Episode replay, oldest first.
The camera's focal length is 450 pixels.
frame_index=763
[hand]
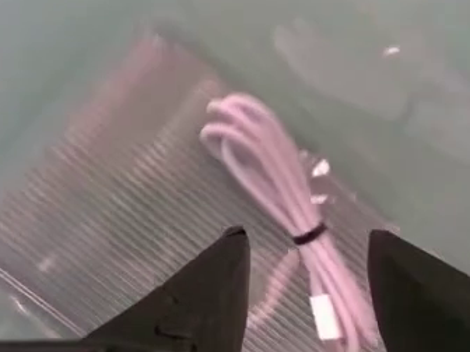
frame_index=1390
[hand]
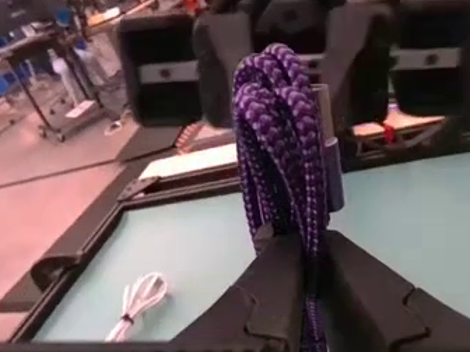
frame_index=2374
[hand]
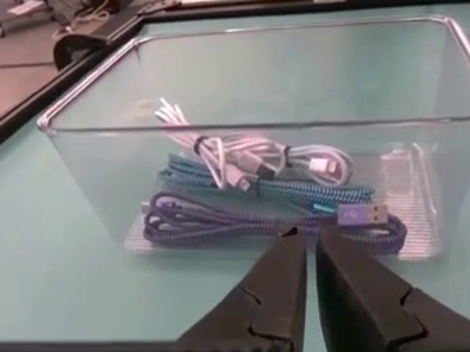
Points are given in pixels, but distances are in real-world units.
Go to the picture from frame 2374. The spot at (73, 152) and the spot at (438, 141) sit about 19.5 cm from each other.
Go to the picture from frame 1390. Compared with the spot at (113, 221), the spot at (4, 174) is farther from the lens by 354.5 cm.
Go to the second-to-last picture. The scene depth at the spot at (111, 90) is 486.6 cm.
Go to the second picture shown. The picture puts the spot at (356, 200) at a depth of 54.3 cm.
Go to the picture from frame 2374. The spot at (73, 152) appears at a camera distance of 26.3 cm.
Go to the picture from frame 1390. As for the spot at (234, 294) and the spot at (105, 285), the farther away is the spot at (105, 285).
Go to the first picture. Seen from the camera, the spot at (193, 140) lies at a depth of 17.8 cm.
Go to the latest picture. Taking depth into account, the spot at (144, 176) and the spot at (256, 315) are 21.3 cm apart.
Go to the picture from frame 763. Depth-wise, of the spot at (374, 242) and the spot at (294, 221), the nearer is the spot at (374, 242).
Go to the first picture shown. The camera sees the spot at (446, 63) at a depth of 18.1 cm.
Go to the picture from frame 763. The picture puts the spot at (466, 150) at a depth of 18.4 cm.
